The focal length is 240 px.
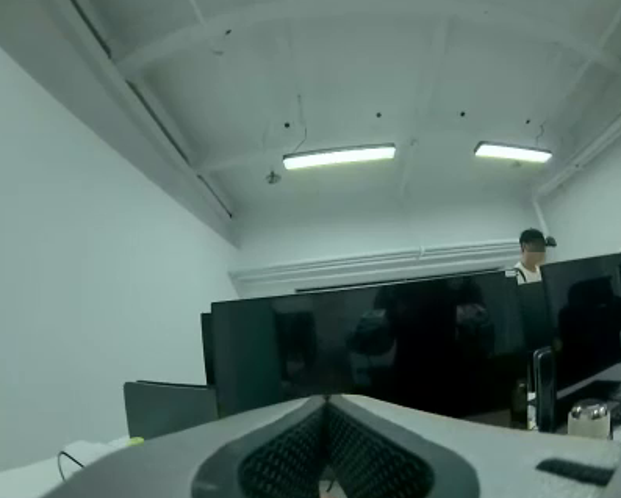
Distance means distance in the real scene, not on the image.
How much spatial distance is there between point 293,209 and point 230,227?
1112mm

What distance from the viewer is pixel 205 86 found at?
2.158 m

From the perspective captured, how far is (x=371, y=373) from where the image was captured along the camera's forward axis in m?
0.366

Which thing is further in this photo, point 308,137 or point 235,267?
point 235,267

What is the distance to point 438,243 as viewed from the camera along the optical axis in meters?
3.376

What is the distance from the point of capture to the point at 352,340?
389 mm

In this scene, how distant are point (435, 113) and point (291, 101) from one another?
172.4 cm

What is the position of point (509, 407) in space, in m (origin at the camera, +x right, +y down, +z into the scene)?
(0.363, 0.279, 0.289)

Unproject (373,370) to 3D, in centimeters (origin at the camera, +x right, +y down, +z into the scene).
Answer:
(10.8, 20.9, 36.6)

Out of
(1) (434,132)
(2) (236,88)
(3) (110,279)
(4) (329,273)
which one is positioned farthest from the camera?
(4) (329,273)

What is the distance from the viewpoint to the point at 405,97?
239.3cm

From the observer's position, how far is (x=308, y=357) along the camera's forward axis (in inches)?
15.63

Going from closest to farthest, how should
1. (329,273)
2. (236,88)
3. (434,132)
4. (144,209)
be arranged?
(144,209) < (236,88) < (434,132) < (329,273)

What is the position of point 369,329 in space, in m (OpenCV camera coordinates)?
(0.104, 0.140, 0.388)

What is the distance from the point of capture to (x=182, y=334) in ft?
6.631

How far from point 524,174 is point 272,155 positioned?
4.128 m

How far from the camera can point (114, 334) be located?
50.56 inches

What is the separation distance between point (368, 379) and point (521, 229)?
452.9cm

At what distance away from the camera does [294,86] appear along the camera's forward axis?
228.8 cm

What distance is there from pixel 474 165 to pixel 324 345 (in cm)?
401.2

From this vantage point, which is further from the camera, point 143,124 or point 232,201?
point 232,201

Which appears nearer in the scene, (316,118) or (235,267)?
(316,118)

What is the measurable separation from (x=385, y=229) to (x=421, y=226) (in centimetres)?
58.0
